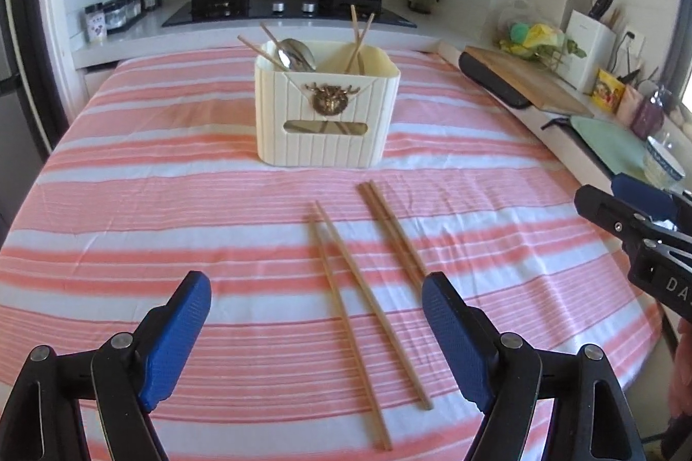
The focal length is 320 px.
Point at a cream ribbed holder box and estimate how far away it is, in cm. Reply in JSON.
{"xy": [323, 116], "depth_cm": 34.3}
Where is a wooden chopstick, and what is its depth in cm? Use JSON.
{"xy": [312, 223], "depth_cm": 32.5}
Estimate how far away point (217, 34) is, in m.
0.68
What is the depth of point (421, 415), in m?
0.18
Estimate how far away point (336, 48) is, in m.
0.41
